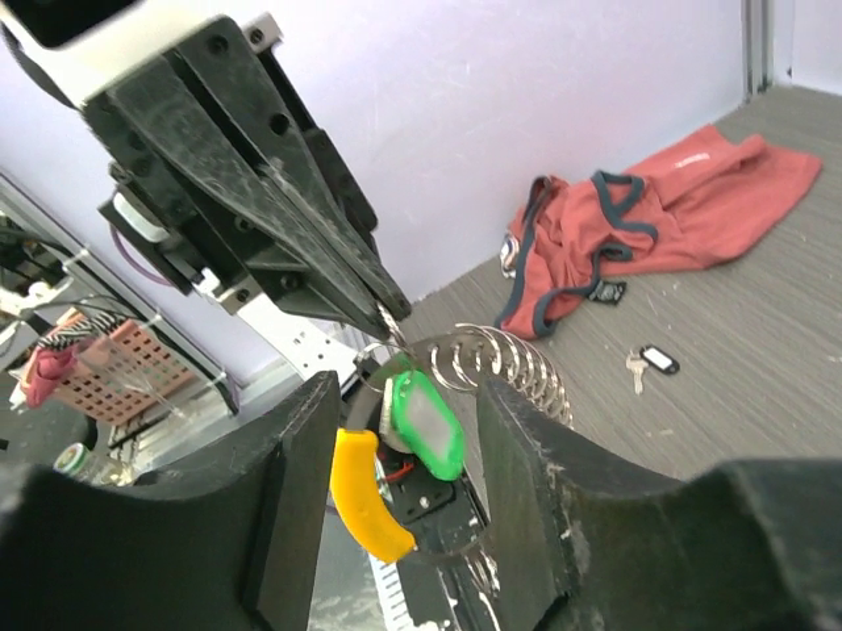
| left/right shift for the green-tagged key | Right by 0.008 m. |
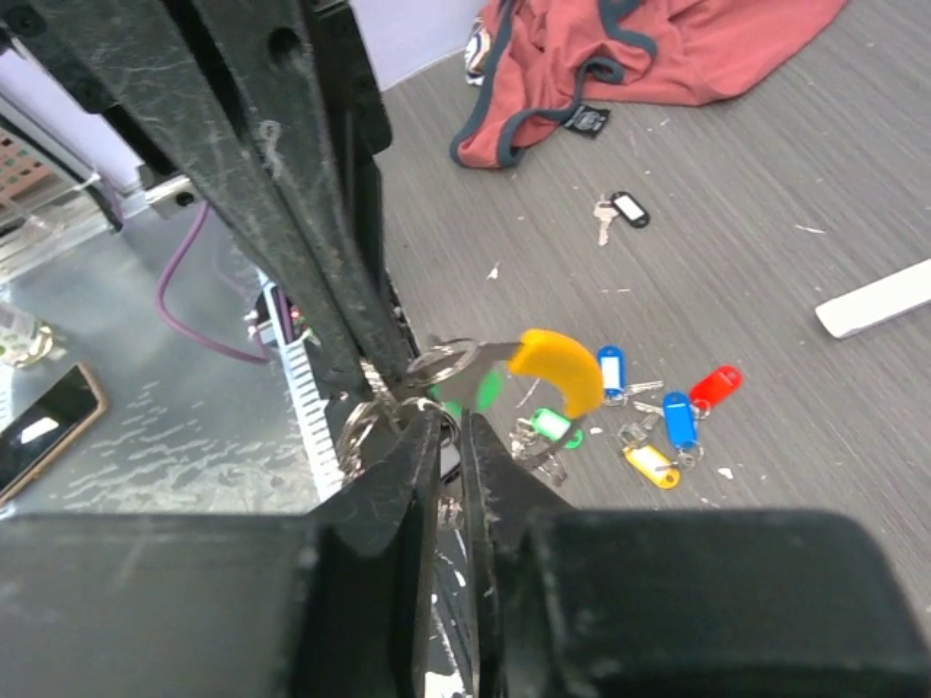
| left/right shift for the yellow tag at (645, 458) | Right by 0.155 m. |
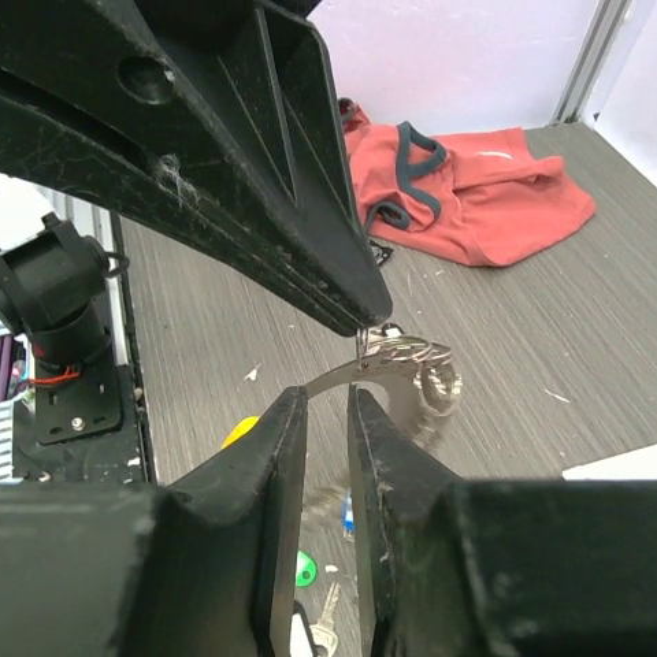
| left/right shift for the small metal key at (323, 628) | Left by 0.005 m. |
